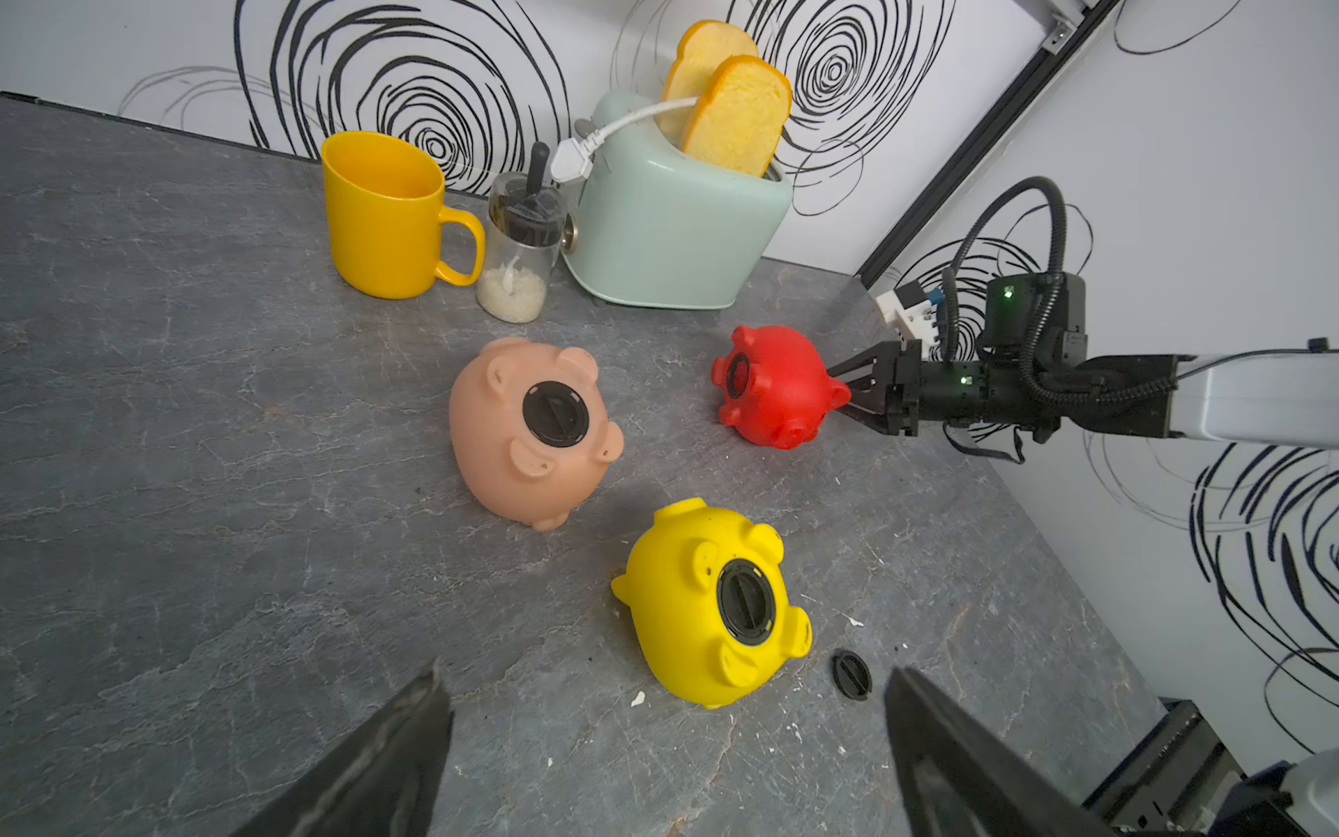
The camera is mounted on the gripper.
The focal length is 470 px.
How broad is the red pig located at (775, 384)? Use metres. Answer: 0.115 metres
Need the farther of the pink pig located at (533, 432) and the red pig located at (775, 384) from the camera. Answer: the red pig
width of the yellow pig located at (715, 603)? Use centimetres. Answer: 10.0 centimetres
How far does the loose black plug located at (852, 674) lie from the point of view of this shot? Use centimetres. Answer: 39.0 centimetres
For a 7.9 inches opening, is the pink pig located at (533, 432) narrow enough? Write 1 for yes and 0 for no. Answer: 1
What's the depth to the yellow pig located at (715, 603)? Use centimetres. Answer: 26.8 centimetres
